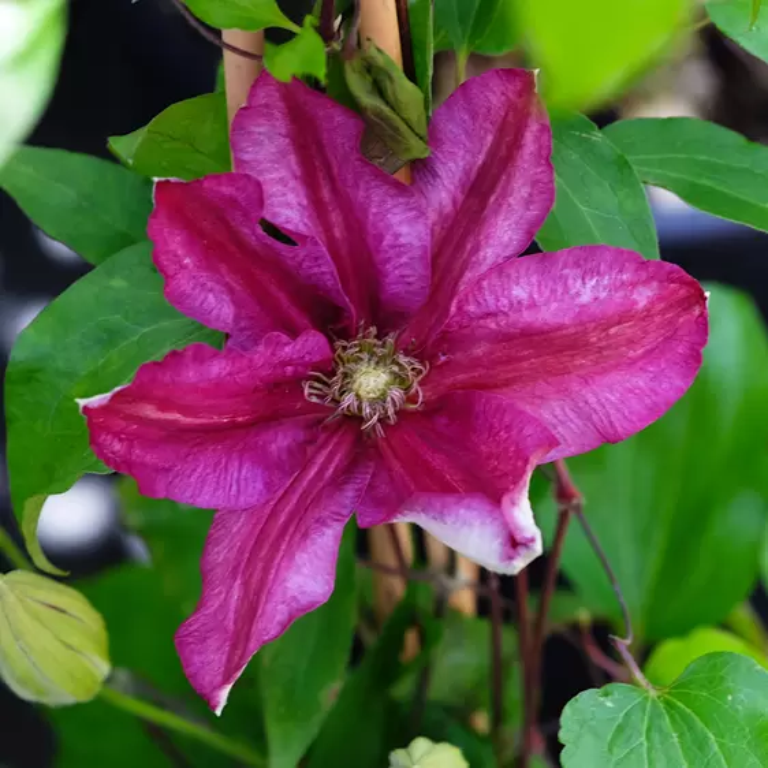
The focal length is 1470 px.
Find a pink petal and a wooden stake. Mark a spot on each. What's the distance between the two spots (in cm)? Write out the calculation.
Pink petal: pixel (269, 565), depth ≈ 31.6 cm
Wooden stake: pixel (241, 67), depth ≈ 32.3 cm
Gap in the image plane ≈ 10.9 cm
Depth gap = 32.3 - 31.6 = 0.7 cm
Straight-line distance = sqrt(gap in the image plane^2 + depth gap^2) = sqrt(10.9^2 + 0.7^2) = 10.9 cm
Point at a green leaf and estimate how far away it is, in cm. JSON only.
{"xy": [82, 369], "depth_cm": 33.9}
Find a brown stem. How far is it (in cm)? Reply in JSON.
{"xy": [619, 597], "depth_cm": 39.2}
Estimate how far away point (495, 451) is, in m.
0.311
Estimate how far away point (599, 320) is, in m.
0.316
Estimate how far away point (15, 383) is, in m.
0.337
